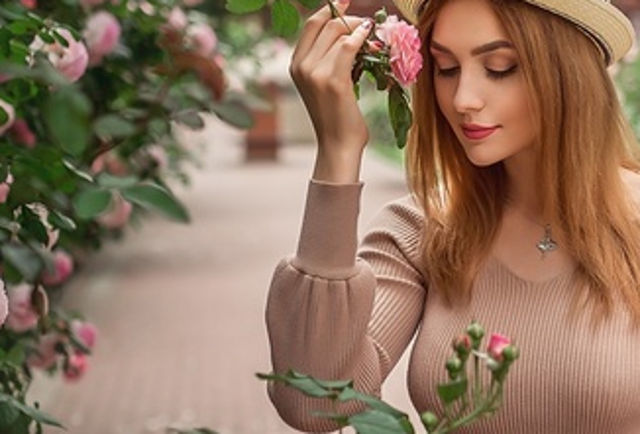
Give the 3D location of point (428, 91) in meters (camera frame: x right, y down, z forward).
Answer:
(0.15, -0.18, 1.99)

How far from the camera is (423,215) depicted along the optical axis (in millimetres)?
2103

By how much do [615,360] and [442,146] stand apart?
408 mm

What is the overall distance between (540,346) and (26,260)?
0.69 m

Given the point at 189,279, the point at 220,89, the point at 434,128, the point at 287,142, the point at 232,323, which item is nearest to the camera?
the point at 434,128

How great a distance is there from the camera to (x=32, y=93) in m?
2.40

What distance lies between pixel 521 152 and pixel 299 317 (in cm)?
45

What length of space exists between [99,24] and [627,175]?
4.51 feet

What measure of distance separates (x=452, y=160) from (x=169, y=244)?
549 inches

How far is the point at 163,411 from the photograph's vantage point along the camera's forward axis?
309 inches

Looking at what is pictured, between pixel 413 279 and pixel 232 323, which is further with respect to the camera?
pixel 232 323

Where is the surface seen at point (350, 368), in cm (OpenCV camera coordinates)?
(4, 20, 183)

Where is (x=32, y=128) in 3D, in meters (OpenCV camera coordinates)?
(-0.63, -0.19, 3.11)

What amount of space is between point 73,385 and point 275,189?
45.7 feet

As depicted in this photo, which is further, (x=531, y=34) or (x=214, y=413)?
(x=214, y=413)

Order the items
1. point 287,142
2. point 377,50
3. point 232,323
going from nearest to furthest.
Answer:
point 377,50
point 232,323
point 287,142

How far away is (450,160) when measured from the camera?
2049mm

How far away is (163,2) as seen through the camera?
4571 mm

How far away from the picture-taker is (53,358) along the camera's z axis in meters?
3.48

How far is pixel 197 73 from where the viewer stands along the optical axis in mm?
3953

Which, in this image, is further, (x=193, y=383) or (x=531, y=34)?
(x=193, y=383)

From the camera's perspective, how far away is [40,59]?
127cm

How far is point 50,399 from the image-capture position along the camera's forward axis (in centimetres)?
803
